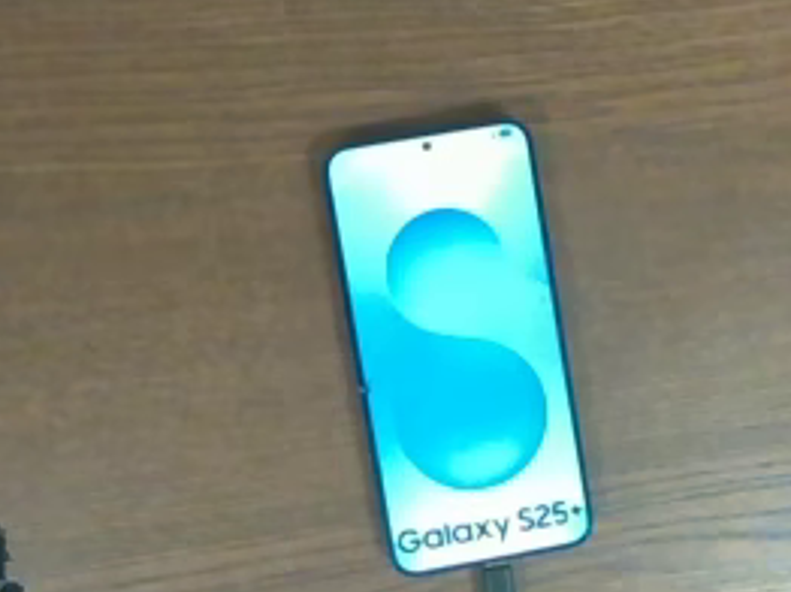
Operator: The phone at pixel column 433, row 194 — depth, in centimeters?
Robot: Depth: 35.2cm.
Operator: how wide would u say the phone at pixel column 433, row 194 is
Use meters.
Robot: Around 0.074m, I'd say.
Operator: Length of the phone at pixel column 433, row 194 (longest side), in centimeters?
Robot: It's about 15.6cm long.
